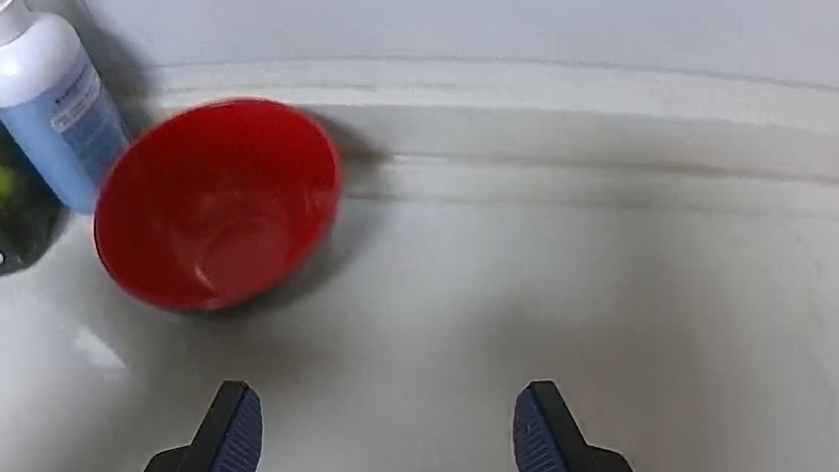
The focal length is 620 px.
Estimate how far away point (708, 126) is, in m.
0.291
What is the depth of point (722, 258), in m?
0.286
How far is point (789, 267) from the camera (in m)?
0.277
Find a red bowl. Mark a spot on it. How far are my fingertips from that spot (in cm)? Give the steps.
Where the fingertips would meet: pixel (392, 399), depth: about 12.9 cm
Red bowl: pixel (218, 201), depth: about 31.0 cm
Forward = object depth - fingertip depth = 31.0 - 12.9 = 18.1 cm
Right of the fingertips: about -8.7 cm
Down from the fingertips: about -5.0 cm
Distance = sqrt(forward^2 + right^2 + down^2) = sqrt(18.1^2 + (-8.7)^2 + (-5.0)^2) = 20.7 cm
